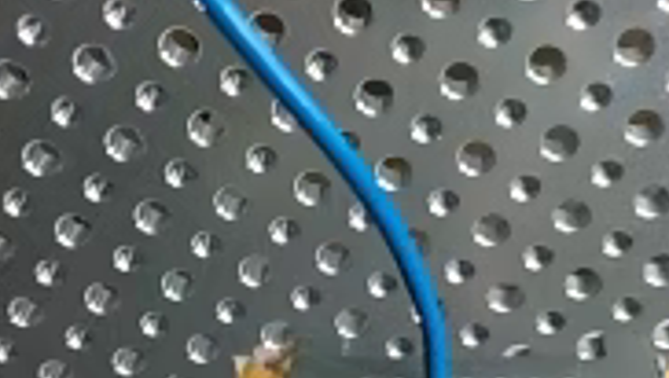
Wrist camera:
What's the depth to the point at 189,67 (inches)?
About 10.1 inches
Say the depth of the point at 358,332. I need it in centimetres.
About 28.8 centimetres
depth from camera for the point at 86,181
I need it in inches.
About 10.8 inches
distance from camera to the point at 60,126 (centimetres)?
About 26.7 centimetres
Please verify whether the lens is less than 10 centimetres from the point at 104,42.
No
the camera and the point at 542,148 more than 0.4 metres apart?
No
